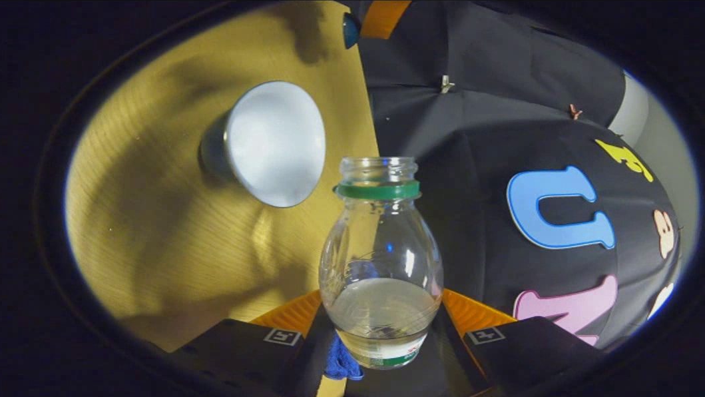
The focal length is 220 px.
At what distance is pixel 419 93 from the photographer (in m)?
0.591

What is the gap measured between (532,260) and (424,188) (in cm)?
36.8

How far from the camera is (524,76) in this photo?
40.2cm

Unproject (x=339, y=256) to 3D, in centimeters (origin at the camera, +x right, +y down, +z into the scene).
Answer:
(-0.6, 2.9, 9.1)

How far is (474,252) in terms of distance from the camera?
0.400 metres

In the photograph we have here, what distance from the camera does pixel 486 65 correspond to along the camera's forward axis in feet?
1.517

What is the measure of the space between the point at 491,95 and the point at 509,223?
1.463 feet

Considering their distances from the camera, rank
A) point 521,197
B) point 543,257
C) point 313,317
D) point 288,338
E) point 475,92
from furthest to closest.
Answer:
point 475,92
point 521,197
point 543,257
point 313,317
point 288,338

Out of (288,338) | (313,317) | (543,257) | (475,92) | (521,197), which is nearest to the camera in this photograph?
(288,338)

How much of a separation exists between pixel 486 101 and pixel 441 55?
0.858ft

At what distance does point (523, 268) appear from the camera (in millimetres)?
318

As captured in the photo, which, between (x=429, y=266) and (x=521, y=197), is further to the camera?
(x=521, y=197)

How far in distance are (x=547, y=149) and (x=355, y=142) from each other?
574 millimetres

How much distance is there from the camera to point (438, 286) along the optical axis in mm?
89

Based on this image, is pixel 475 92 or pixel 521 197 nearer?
pixel 521 197

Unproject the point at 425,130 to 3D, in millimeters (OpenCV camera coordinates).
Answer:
(215, -239, 583)

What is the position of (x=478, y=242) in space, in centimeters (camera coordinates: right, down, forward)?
(28.7, 11.2, 41.2)

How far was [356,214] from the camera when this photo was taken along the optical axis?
8.9cm

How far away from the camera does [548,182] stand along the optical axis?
1.305ft

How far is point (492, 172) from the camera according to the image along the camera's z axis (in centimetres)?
48.4

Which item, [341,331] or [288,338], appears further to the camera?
[341,331]

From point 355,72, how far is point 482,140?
431 millimetres

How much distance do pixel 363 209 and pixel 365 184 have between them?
0.012 m
